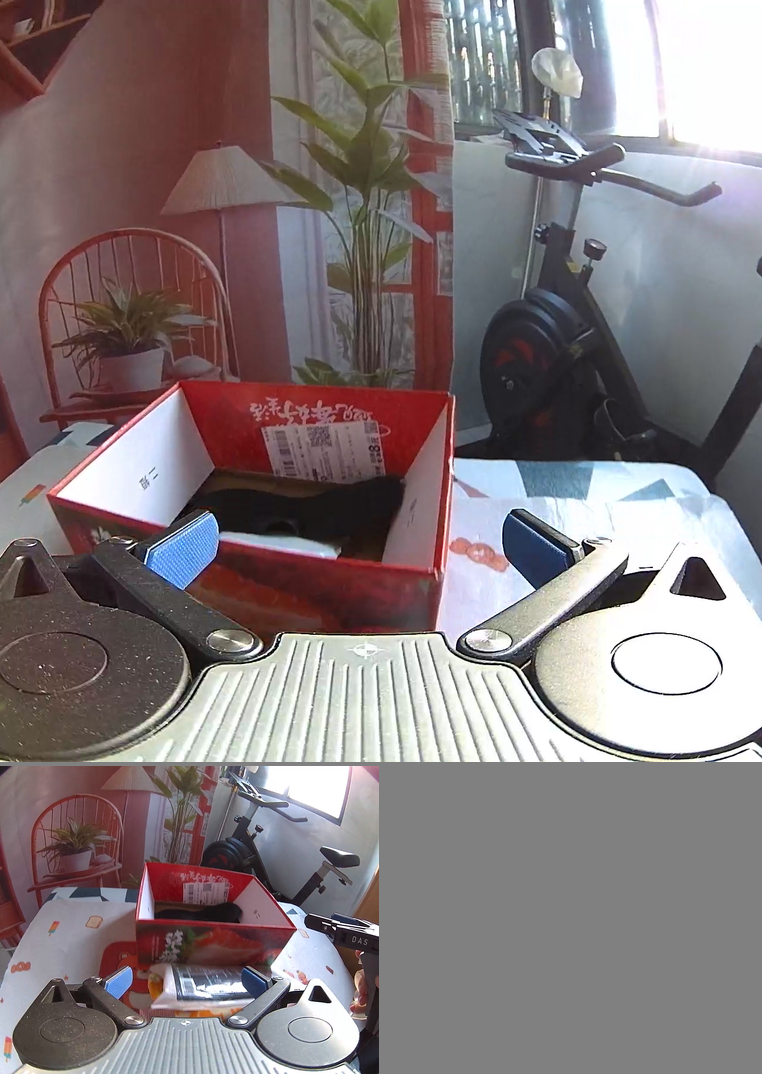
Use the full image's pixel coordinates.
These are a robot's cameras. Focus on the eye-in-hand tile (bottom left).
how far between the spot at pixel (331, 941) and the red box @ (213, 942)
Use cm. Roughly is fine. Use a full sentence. The distance separating the spot at pixel (331, 941) and the red box @ (213, 942) is roughly 57 centimeters.
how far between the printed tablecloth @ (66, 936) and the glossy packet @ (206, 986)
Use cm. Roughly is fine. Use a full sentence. The distance separating the printed tablecloth @ (66, 936) and the glossy packet @ (206, 986) is roughly 35 centimeters.
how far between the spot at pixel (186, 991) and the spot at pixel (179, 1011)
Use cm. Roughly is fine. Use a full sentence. The distance separating the spot at pixel (186, 991) and the spot at pixel (179, 1011) is roughly 4 centimeters.
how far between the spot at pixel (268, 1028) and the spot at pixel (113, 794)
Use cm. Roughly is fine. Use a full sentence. The distance separating the spot at pixel (268, 1028) and the spot at pixel (113, 794) is roughly 81 centimeters.
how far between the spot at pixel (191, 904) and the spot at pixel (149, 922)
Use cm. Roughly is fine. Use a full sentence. The distance separating the spot at pixel (191, 904) and the spot at pixel (149, 922) is roughly 27 centimeters.
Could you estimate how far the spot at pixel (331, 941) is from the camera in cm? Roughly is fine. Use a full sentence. The depth of the spot at pixel (331, 941) is 52 centimeters.
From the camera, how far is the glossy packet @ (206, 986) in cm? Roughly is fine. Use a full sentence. The glossy packet @ (206, 986) is at a depth of 22 centimeters.
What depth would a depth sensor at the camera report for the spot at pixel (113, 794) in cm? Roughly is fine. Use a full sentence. The picture puts the spot at pixel (113, 794) at a depth of 53 centimeters.
